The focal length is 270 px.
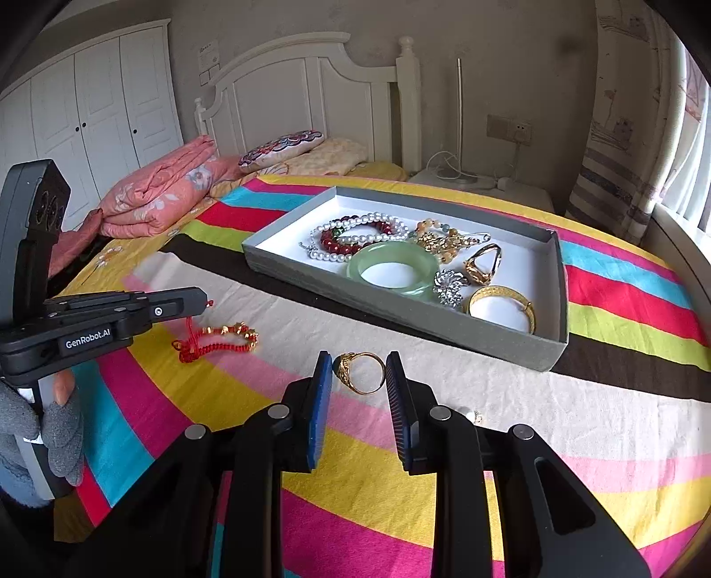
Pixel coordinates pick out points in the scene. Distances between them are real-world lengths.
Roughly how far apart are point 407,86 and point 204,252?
0.954 metres

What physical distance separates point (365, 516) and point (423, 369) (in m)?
0.100

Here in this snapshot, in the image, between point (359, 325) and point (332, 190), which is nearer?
point (359, 325)

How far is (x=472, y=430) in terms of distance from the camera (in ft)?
0.211

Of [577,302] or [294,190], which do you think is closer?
[577,302]

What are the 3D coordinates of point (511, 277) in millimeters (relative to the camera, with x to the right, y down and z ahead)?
(145, -15, 230)

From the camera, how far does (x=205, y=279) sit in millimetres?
272

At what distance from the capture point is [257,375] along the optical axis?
177 millimetres

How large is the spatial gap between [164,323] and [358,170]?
3.079 ft

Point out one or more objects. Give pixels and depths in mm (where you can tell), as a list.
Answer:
- grey jewelry tray (488, 337): 162 mm
- green jade bangle (393, 269)
- gold ring (360, 372)
- pearl earring (477, 419)
- gold bangle (502, 307)

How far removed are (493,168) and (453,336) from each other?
3.250ft

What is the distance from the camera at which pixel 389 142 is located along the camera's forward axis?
39.83 inches

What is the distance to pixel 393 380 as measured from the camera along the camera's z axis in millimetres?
98

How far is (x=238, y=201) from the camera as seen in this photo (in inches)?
17.93

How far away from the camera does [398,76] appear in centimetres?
78.4

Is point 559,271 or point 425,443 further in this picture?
point 559,271

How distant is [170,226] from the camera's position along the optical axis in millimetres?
893

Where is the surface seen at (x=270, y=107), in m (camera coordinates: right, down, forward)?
(-0.457, -0.971, 1.139)
